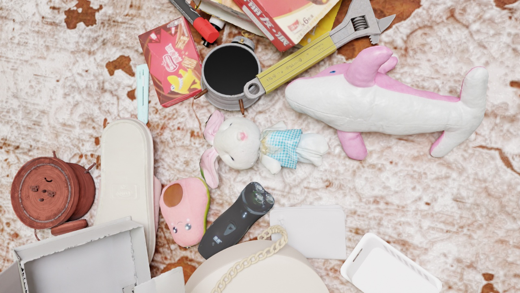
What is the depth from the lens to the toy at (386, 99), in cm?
53.5
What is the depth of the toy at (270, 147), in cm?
55.3
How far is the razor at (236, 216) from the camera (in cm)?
57.2
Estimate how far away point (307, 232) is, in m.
0.556
